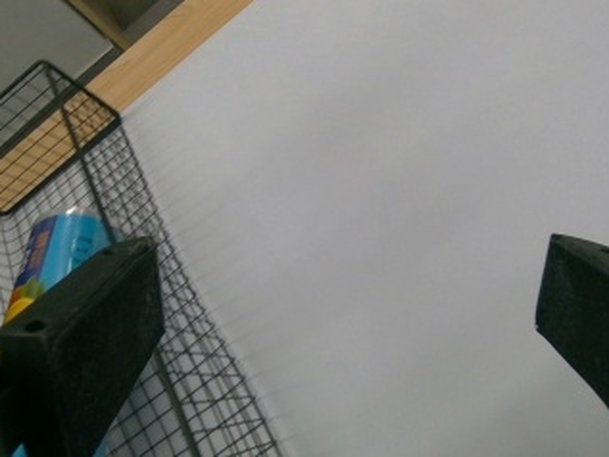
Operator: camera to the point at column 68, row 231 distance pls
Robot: I'd say 292 millimetres.
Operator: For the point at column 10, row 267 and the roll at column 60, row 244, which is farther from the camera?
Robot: It's the point at column 10, row 267.
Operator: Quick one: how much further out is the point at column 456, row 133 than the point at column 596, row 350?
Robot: I'd say 167 millimetres.
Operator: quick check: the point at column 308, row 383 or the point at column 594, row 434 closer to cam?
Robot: The point at column 594, row 434.
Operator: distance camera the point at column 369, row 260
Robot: The depth is 245 millimetres.
